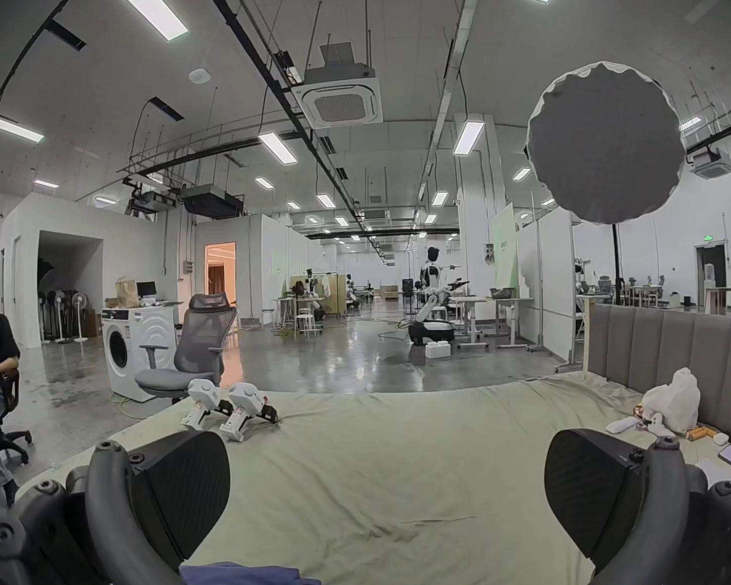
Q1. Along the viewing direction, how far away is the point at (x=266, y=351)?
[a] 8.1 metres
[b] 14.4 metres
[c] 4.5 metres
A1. [c] 4.5 metres

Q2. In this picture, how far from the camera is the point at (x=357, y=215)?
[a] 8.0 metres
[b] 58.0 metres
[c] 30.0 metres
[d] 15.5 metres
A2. [a] 8.0 metres

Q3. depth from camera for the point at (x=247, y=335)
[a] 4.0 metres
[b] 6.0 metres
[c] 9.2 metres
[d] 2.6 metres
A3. [b] 6.0 metres

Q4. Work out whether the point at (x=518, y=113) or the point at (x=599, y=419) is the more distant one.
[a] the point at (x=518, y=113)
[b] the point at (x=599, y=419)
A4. [a] the point at (x=518, y=113)

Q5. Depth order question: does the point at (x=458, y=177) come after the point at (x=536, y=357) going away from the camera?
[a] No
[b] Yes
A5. [b] Yes

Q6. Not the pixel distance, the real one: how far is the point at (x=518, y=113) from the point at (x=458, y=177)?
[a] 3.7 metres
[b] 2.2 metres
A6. [b] 2.2 metres

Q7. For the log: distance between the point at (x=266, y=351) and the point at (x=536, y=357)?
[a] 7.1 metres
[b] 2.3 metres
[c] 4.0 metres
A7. [c] 4.0 metres

